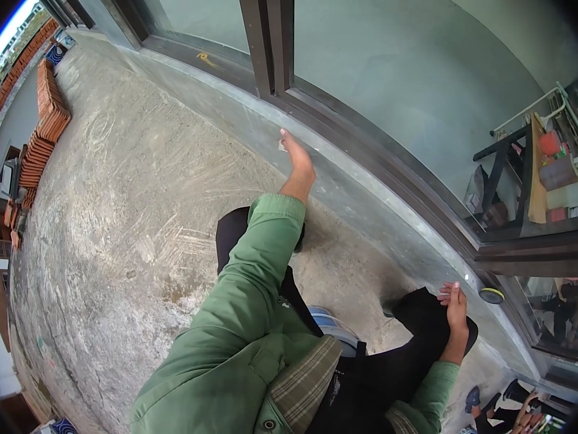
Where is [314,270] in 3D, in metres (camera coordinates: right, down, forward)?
(0.109, 0.227, 0.928)

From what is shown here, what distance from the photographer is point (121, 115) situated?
1041 millimetres

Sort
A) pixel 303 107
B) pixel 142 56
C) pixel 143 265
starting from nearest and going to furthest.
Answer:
1. pixel 303 107
2. pixel 142 56
3. pixel 143 265

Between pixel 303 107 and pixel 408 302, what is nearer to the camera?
pixel 303 107

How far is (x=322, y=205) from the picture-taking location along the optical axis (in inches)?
37.38

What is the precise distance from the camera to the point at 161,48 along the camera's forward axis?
0.576 metres

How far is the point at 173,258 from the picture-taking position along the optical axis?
0.936m

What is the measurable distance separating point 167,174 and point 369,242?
3.349 ft

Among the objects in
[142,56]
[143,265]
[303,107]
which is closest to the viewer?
[303,107]

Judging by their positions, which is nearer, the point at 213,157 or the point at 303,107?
the point at 303,107

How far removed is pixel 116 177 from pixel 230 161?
2.351 feet

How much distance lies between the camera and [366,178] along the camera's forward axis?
51.3 centimetres

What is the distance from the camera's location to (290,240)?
1.351 feet

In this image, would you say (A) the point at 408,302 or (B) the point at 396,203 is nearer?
(B) the point at 396,203

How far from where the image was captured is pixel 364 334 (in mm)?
884

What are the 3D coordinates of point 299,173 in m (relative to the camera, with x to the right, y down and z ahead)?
(0.022, -0.093, 0.472)

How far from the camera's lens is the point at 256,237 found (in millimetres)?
383

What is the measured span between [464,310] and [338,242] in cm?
61.4

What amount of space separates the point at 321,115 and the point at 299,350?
0.471 meters

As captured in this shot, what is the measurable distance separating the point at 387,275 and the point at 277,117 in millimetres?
811

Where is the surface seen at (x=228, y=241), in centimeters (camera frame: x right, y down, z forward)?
(-12.6, 5.1, 44.8)

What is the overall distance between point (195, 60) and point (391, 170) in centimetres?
67.4

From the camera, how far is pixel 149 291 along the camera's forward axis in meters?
0.899
